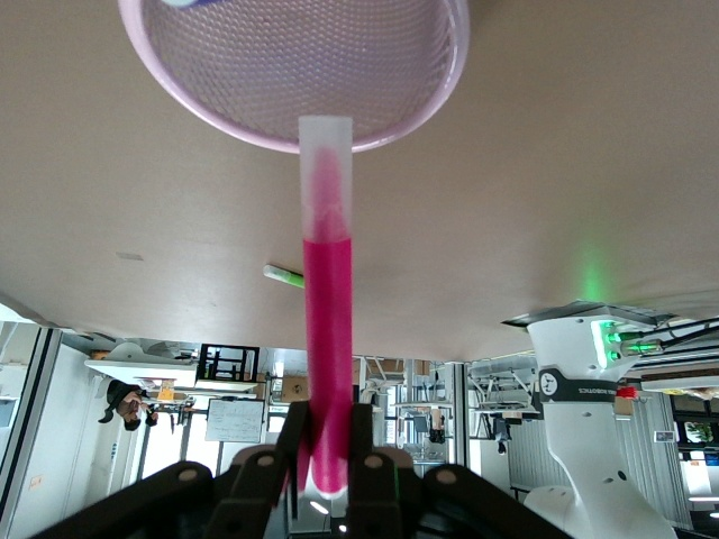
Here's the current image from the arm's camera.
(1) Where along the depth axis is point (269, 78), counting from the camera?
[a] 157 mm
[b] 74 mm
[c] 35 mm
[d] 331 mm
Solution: [a] 157 mm
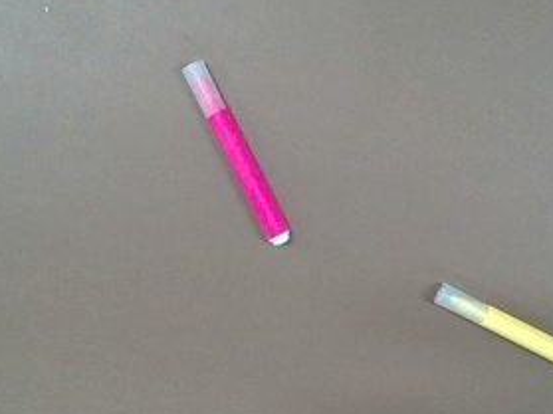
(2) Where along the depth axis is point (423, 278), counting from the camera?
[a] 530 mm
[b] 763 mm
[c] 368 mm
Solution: [a] 530 mm
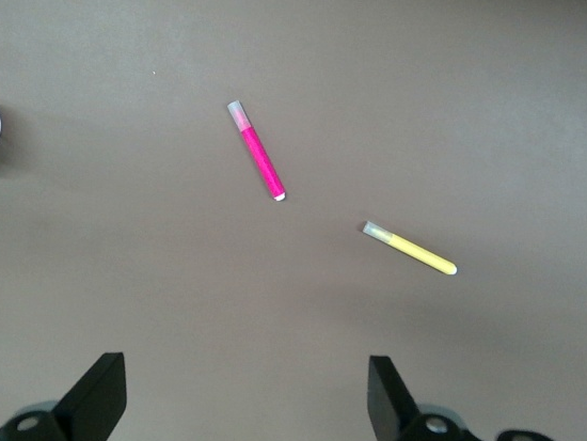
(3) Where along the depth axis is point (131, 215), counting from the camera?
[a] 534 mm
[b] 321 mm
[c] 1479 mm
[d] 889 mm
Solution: [a] 534 mm
